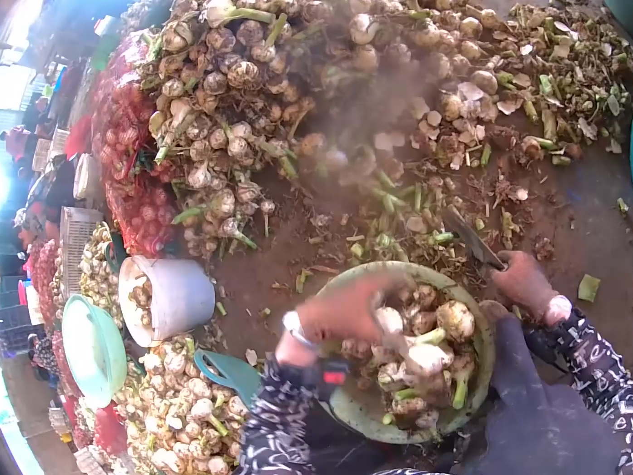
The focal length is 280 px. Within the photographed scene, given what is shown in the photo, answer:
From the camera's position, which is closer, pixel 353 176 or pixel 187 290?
pixel 353 176

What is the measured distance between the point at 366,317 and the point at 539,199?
415 millimetres

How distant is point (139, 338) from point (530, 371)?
2.900ft

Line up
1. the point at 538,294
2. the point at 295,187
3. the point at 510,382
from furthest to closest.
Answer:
the point at 295,187
the point at 538,294
the point at 510,382

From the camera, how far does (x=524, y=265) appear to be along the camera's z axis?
0.307 metres

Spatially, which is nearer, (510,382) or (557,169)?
(510,382)

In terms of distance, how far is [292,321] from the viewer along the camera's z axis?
32.0 centimetres

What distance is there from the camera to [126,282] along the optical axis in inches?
27.67

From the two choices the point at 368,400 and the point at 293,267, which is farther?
the point at 293,267

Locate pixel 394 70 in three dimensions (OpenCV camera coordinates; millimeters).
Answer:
(134, -319, 448)

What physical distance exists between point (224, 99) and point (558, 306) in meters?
0.711

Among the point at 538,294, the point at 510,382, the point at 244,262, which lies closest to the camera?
the point at 510,382

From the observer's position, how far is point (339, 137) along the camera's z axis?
606 mm

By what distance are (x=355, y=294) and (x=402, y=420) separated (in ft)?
0.981

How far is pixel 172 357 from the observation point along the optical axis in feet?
1.868

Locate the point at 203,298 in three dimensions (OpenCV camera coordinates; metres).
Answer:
(-0.339, 0.174, 0.766)

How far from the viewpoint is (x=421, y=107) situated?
487 millimetres

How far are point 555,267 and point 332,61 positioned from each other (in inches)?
22.57

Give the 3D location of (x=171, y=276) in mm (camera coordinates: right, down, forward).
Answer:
(-396, 100, 679)

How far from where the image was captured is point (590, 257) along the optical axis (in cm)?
34.5

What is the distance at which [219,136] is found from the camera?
54.6cm

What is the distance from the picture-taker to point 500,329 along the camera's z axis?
12.15 inches

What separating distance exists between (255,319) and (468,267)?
546mm
